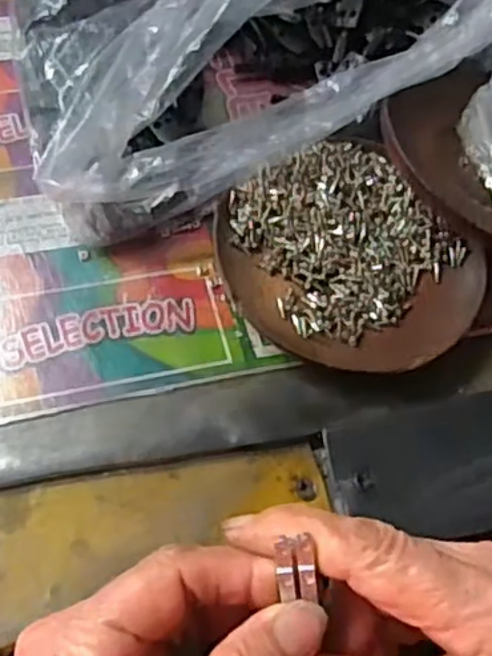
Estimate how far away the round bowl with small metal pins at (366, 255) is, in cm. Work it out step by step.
Edge pixels: (215, 255), (485, 255)
Real size ~ 11.6 cm
Size in pixels = 485 - 215 = 270 px
Focal length ~ 760 px
Depth = focal length * real size / size in pixels = 760 * 11.6 / 270 = 32.7 cm
